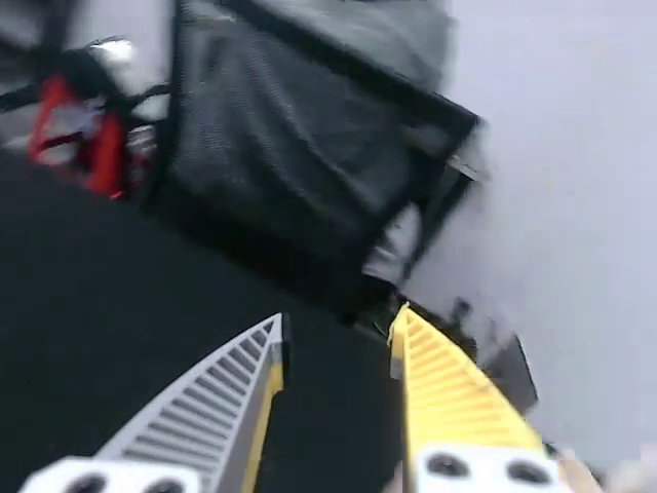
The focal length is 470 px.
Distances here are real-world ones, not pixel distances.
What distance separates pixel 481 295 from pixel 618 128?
0.624m

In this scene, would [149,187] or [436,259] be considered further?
[436,259]

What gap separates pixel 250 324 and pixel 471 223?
124.2 centimetres

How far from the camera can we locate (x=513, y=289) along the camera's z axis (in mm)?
1405

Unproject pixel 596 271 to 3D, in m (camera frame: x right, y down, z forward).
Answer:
(0.667, 0.074, 1.120)

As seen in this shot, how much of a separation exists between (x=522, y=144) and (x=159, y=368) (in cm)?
136.7

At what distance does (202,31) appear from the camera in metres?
0.636

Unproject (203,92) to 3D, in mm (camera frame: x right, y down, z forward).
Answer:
(-166, -215, 683)

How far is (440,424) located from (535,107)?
1518mm

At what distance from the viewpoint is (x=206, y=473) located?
0.076 metres

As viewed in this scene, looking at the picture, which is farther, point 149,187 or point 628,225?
point 628,225

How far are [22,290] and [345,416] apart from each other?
0.280 meters

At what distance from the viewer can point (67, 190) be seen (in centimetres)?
47.7

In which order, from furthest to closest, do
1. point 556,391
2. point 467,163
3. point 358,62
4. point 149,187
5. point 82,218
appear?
1. point 467,163
2. point 556,391
3. point 149,187
4. point 358,62
5. point 82,218

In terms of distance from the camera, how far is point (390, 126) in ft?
2.139

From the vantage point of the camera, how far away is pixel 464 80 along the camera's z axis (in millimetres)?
1466

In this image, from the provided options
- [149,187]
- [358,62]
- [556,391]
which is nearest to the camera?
[358,62]

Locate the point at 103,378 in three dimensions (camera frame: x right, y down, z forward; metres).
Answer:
(-0.152, 0.097, 0.332)

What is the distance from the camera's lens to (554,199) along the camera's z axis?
1386 millimetres

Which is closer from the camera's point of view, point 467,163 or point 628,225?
point 628,225

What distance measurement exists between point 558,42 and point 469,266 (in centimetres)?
71.7

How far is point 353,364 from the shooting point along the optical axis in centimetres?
46.4

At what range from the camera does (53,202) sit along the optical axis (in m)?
0.454
